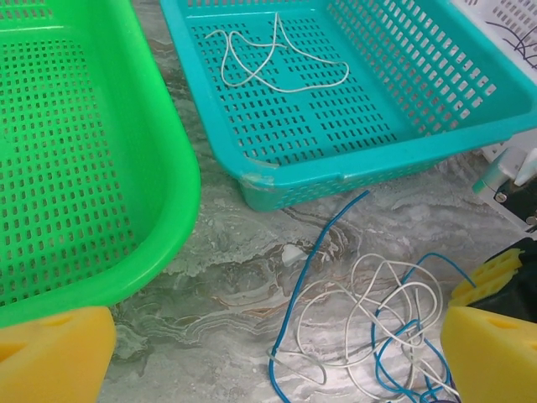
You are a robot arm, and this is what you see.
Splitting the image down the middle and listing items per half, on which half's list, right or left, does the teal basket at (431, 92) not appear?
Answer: Left
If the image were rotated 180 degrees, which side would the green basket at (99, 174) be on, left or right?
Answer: Right
